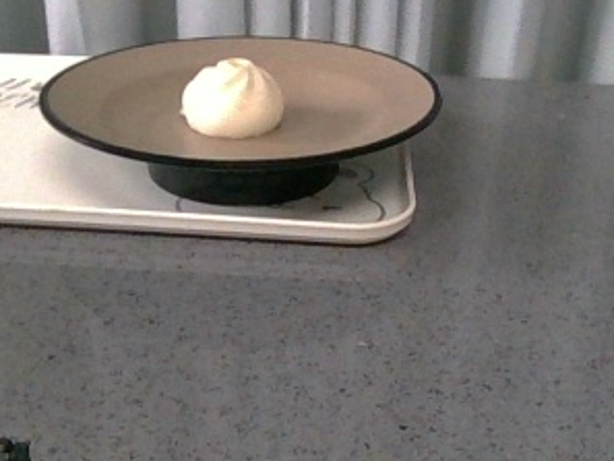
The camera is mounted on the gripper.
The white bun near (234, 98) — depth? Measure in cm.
Close to 46.1 cm.
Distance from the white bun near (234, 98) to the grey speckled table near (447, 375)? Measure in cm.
Approximately 21.1 cm.
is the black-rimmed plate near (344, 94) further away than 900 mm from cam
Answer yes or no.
no
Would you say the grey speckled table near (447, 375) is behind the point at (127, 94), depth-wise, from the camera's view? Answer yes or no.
no
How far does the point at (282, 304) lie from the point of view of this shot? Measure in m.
It's 0.368 m away.
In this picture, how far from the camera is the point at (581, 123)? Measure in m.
The camera is 0.609 m from the point at (581, 123).
